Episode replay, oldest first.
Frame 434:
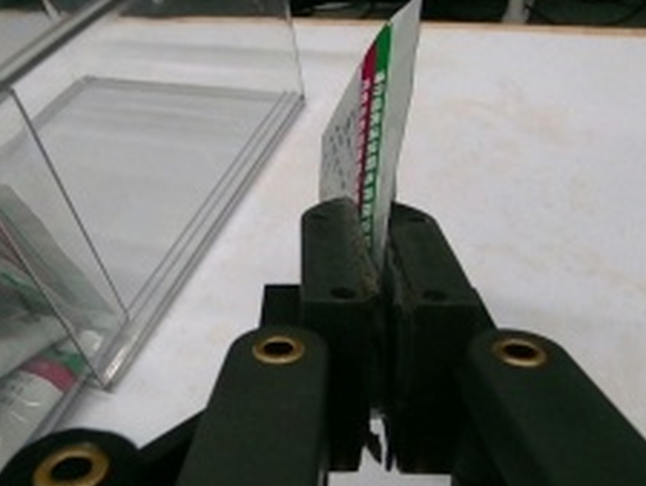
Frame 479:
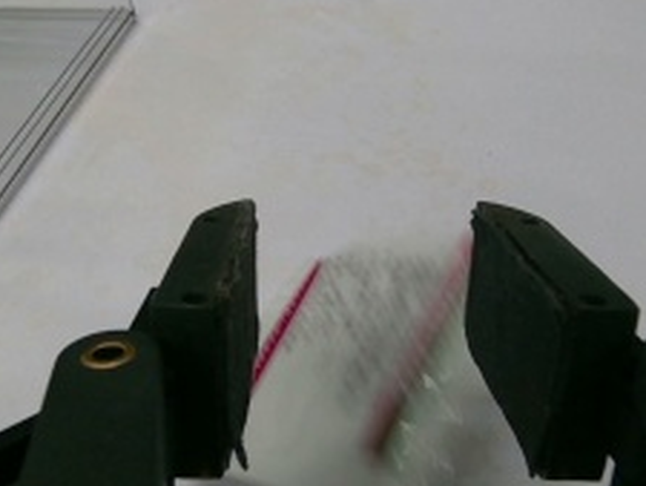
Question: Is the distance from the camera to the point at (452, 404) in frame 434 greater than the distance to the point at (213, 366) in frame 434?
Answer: No.

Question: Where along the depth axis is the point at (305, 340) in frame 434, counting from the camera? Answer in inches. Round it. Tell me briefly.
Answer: Somewhere near 3 inches.

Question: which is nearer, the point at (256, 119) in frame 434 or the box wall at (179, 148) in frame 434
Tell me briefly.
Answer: Should be the box wall at (179, 148) in frame 434.

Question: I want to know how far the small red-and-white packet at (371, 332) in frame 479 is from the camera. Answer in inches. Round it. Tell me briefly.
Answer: Roughly 7 inches.

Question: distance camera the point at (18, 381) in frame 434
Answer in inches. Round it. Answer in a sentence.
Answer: I'd say 8 inches.

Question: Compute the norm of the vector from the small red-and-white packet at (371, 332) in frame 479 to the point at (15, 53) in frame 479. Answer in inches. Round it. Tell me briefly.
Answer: Looks like 9 inches.

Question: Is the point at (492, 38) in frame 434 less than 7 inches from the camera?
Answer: No.

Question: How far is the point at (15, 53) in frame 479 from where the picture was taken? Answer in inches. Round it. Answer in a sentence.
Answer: The point at (15, 53) in frame 479 sits about 11 inches away.

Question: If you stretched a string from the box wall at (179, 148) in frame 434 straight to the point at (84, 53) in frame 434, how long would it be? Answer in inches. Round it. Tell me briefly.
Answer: Roughly 2 inches in a straight line.

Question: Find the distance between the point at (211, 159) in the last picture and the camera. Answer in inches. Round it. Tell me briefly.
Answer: 9 inches, roughly.

